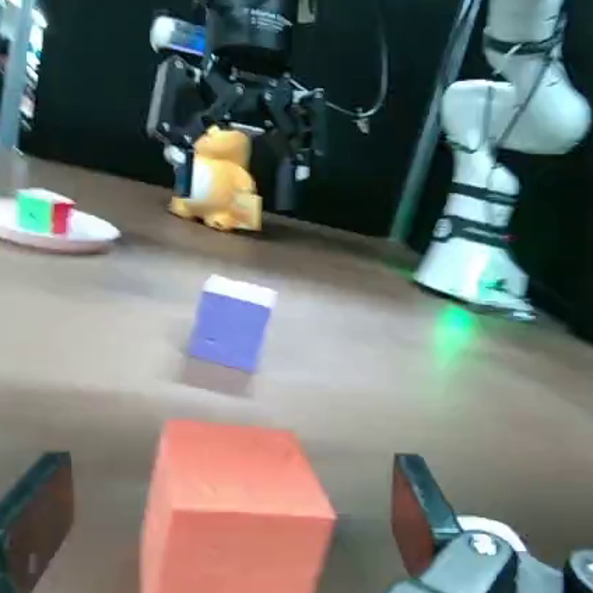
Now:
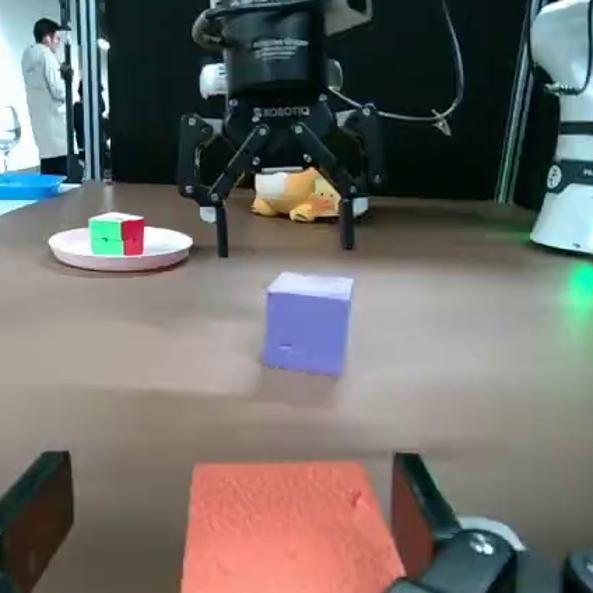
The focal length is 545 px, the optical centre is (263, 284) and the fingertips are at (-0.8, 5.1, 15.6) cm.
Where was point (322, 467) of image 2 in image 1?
[265, 433]
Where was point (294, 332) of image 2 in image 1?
[220, 328]
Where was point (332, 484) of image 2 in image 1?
[273, 445]
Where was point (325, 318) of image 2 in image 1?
[248, 320]
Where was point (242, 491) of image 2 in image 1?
[210, 438]
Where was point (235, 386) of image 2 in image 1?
[161, 372]
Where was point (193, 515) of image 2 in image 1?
[173, 453]
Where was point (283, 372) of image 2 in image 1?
[204, 363]
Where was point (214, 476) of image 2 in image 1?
[184, 428]
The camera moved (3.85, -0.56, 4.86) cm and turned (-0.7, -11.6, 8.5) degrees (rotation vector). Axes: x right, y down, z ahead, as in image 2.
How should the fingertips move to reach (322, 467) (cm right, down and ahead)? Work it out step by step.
Same point in image 1: (265, 433)
Lens distortion: small
Corrected for the turn = (265, 433) rotated by (0.7, 11.6, -8.5) degrees = (399, 419)
Disparity in x = 399 − 322 = 77 px
Pixels from centre = 399 − 263 = 136 px
Depth = (focal length × move right − pixels from centre × move ahead) ÷ disparity = (545 × 3.85 − 136 × 4.86) ÷ 77 = (2098.25 − 660.96) ÷ 77 = 1437.29 ÷ 77 = 18.7 cm
Right of the camera = (x − centre x) × depth ÷ focal length = (322 − 263) × 18.7 ÷ 545 = 2.0 cm
Down from the camera = (y − centre y) × depth ÷ focal length = (467 − 284) × 18.7 ÷ 545 = 6.3 cm
From the fingertips = (right, down, depth) − fingertips = (2.0, 6.3, 18.7) − (-0.8, 5.1, 15.6) = (2.8, 1.2, 3.1) cm
Between the fingers? no
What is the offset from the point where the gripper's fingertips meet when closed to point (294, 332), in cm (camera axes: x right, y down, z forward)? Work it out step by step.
Same point in image 1: (220, 328)
Lens distortion: small
Corrected for the turn = (220, 328) rotated by (0.7, 11.6, -8.5) degrees = (337, 319)
Disparity in x = 337 − 294 = 43 px
Pixels from centre = 337 − 263 = 74 px
Depth = (focal length × move right − pixels from centre × move ahead) ÷ disparity = (545 × 3.85 − 74 × 4.86) ÷ 43 = (2098.25 − 359.64) ÷ 43 = 1738.61 ÷ 43 = 40.4 cm
Right of the camera = (x − centre x) × depth ÷ focal length = (294 − 263) × 40.4 ÷ 545 = 2.3 cm
Down from the camera = (y − centre y) × depth ÷ focal length = (332 − 284) × 40.4 ÷ 545 = 3.6 cm
From the fingertips = (right, down, depth) − fingertips = (2.3, 3.6, 40.4) − (-0.8, 5.1, 15.6) = (3.1, -1.5, 24.8) cm
Between the fingers? no
